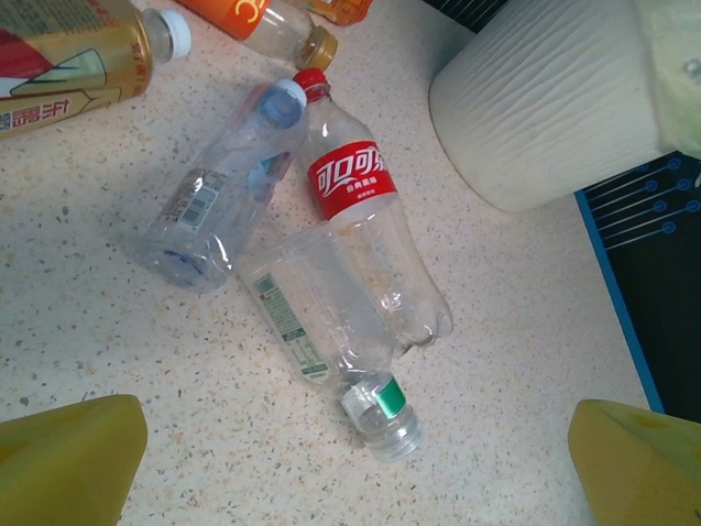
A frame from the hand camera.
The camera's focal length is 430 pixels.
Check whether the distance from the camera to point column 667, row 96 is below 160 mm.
No

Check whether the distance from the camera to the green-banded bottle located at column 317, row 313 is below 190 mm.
No

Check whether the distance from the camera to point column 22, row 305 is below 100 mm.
No

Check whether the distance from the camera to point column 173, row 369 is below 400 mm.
Yes

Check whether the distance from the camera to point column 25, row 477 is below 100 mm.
Yes

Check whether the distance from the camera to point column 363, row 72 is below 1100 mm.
Yes

